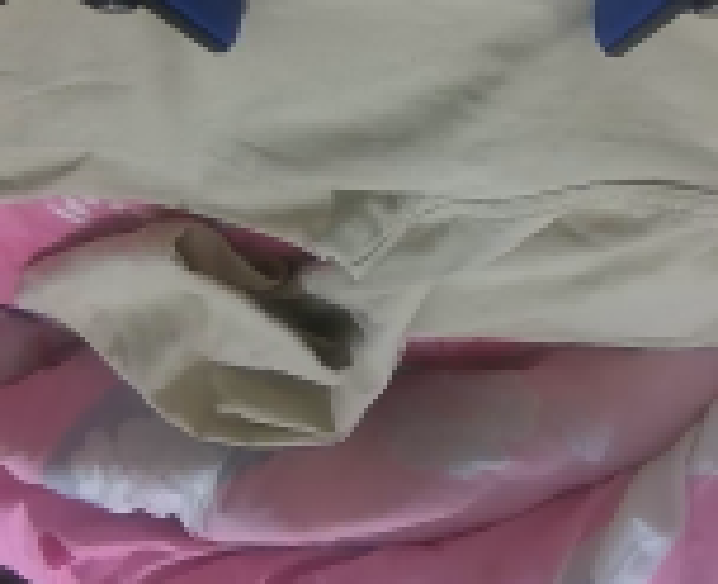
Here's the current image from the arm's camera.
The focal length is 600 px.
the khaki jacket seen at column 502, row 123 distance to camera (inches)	6
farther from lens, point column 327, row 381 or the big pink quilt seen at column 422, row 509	big pink quilt seen at column 422, row 509
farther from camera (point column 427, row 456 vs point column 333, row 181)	point column 427, row 456
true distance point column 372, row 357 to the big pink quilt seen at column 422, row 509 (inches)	6
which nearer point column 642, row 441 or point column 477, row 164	point column 477, row 164
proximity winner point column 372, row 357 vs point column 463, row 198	point column 463, row 198
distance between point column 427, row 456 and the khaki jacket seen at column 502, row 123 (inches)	11
